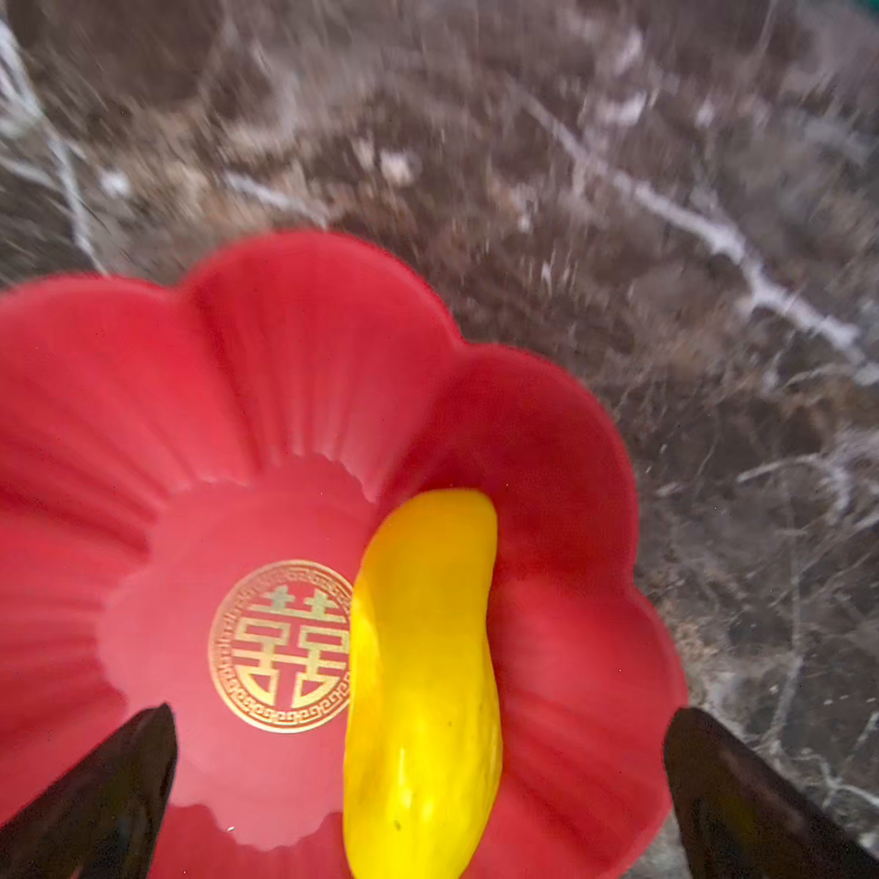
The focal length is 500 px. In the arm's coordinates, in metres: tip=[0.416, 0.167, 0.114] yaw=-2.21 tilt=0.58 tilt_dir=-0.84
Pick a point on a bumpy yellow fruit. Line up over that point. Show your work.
Bumpy yellow fruit: pixel (425, 712)
Going straight down, the gripper lands at: (390, 652)
Error right in the picture ≈ 0.009 m
Error up in the picture ≈ -0.016 m
Picture right, in the arm's axes = (cos(yaw), sin(yaw)) = (cos(-2.21), sin(-2.21)) = (-0.597, -0.803)
Picture up, in the arm's axes = (-sin(yaw), cos(yaw)) = (0.803, -0.597)
Move = error right × picture right + error up × picture up = 0.009 × (-0.597, -0.803) + (-0.016) × (0.803, -0.597) = (-0.018, 0.002) m
Target = tip + move = (0.416, 0.167) + (-0.018, 0.002) = (0.398, 0.169) m
Distance to move = √((-0.018)² + 0.002²) = 0.018 m
Lined up to begin with (within 0.02 m)? 0.018 < 0.02, so yes
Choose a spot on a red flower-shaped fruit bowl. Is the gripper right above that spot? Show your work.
Red flower-shaped fruit bowl: pixel (156, 459)
Going straight down, the gripper lands at: (390, 652)
Error right in the picture ≈ -0.081 m
Error up in the picture ≈ 0.056 m
Picture right, in the arm's axes = (cos(yaw), sin(yaw)) = (cos(-2.21), sin(-2.21)) = (-0.597, -0.803)
Picture up, in the arm's axes = (-sin(yaw), cos(yaw)) = (0.803, -0.597)
Move = error right × picture right + error up × picture up = -0.081 × (-0.597, -0.803) + 0.056 × (0.803, -0.597) = (0.093, 0.032) m
Target = tip + move = (0.416, 0.167) + (0.093, 0.032) = (0.509, 0.199) m
Distance to move = √(0.093² + 0.032²) = 0.098 m
Lined up (within 0.02 m)? 0.098 ≥ 0.02, so no
